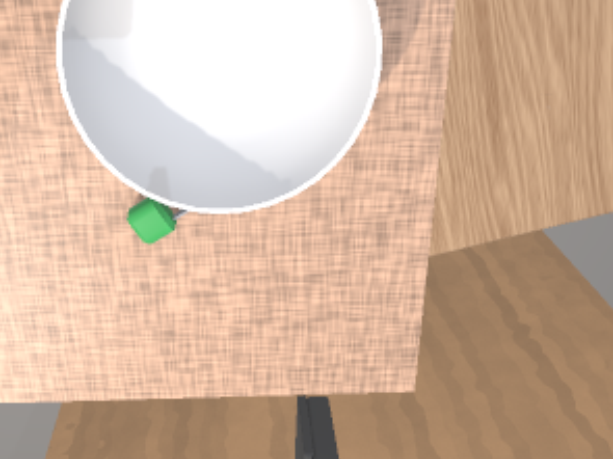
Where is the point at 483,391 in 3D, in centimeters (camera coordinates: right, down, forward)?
(20.2, 18.8, 88.8)

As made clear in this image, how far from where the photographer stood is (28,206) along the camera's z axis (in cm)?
45.3

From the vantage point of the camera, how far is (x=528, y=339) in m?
0.95

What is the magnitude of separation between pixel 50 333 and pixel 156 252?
0.316ft

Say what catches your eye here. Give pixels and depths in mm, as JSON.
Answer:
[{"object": "plug", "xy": [152, 219], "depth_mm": 446}, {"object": "bowl", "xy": [219, 48], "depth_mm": 422}]

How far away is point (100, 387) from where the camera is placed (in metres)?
0.52

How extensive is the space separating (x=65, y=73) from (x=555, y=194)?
0.996ft

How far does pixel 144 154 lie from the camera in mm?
422

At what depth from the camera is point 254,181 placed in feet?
1.42

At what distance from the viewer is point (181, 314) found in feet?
1.63

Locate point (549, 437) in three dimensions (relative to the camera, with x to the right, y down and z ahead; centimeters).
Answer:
(25.1, 21.7, 80.5)

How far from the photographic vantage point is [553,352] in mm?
925

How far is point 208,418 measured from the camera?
945 mm
